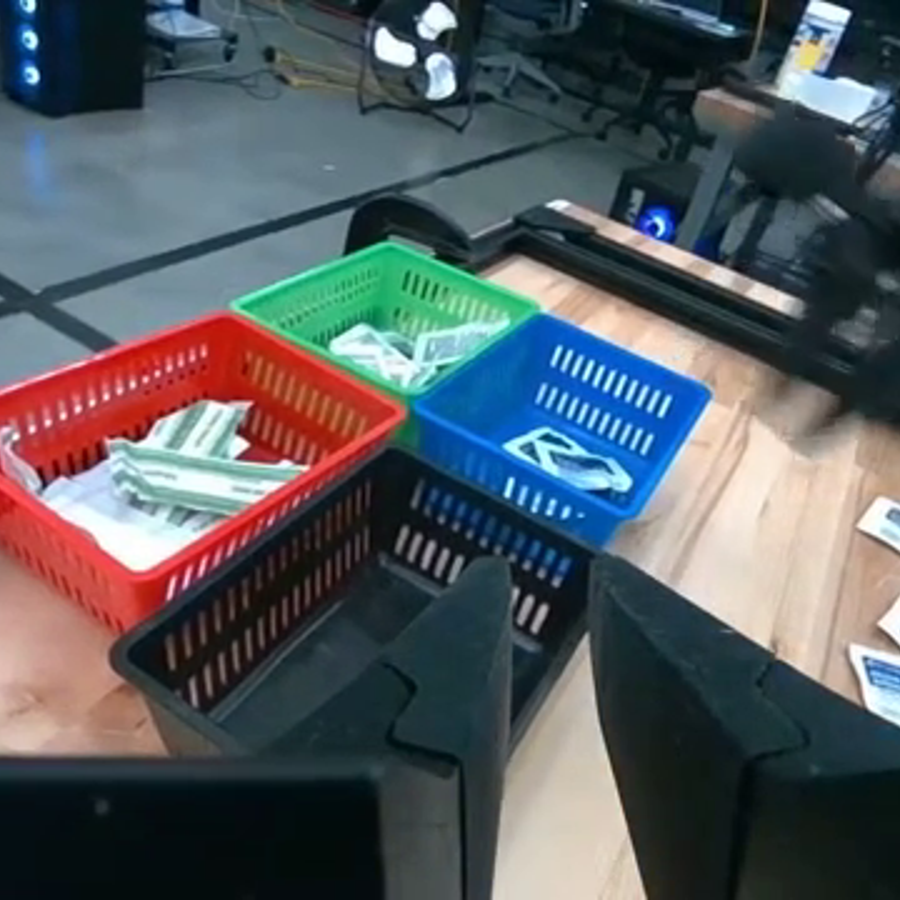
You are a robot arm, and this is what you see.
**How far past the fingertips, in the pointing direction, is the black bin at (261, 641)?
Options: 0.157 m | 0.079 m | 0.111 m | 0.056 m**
0.157 m

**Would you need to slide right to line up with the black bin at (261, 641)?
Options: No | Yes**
No

